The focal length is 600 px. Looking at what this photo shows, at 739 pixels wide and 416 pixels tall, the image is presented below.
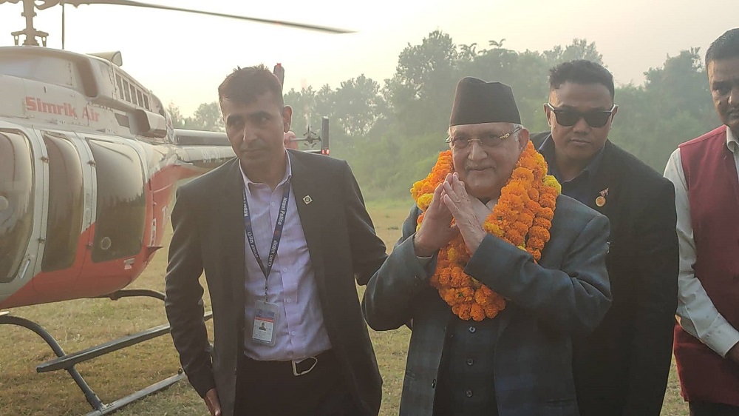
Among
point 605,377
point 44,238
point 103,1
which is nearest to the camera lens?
point 605,377

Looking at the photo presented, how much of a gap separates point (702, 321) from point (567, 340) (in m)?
0.91

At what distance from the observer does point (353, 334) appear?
2.53 metres

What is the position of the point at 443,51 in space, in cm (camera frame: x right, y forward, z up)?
(571, 4603, 1203)

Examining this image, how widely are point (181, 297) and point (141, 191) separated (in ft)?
10.4

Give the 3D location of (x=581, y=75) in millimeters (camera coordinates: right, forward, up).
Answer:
(824, 2328, 513)

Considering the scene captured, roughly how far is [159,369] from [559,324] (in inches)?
211

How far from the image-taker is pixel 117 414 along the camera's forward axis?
498 cm

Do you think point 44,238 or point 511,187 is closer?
point 511,187

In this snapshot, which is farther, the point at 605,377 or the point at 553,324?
the point at 605,377

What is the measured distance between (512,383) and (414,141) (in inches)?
1482

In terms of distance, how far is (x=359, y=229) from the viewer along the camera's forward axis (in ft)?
8.69

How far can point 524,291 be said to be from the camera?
173cm

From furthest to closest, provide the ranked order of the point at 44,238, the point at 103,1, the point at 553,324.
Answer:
the point at 103,1, the point at 44,238, the point at 553,324

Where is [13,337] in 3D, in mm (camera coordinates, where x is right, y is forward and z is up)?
(-4480, 7531, -1633)

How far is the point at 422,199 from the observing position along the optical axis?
6.77ft

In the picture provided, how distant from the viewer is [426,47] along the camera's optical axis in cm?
4584

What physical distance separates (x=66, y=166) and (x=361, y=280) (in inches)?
117

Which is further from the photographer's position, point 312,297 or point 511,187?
point 312,297

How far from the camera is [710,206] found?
8.16ft

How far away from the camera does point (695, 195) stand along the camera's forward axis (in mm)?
2553

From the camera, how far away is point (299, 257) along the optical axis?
2.48 metres

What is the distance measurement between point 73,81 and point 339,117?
57694mm
